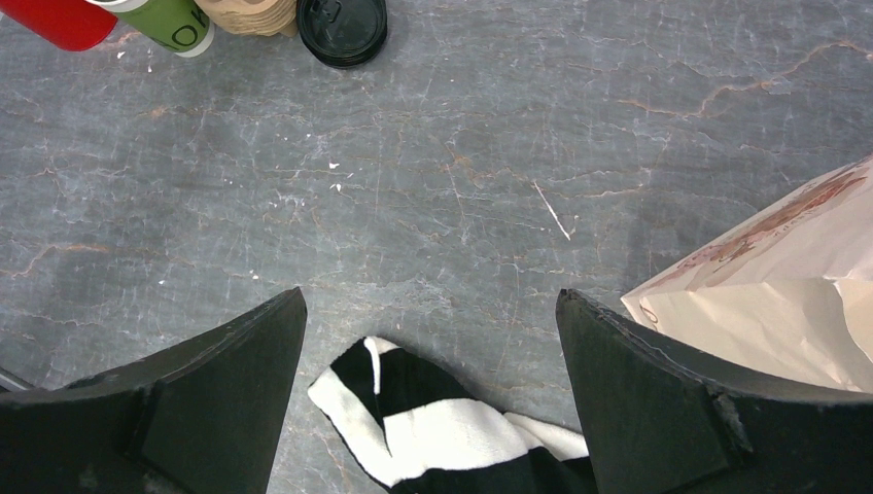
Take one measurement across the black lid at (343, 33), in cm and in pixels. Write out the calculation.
True span ≈ 9.0 cm
Opposite edges: (300, 33), (386, 33)
Span in the image = 386 - 300 = 86 px
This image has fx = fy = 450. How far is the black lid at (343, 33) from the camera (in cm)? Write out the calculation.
Depth = focal length · true span / span in the image = 450 · 9.0 / 86 = 47.1 cm
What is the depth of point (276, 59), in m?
0.505
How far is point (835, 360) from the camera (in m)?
0.190
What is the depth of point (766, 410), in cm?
5.6
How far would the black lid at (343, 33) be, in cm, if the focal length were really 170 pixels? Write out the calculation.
Depth = focal length · true span / span in the image = 170 · 9.0 / 86 = 17.8 cm
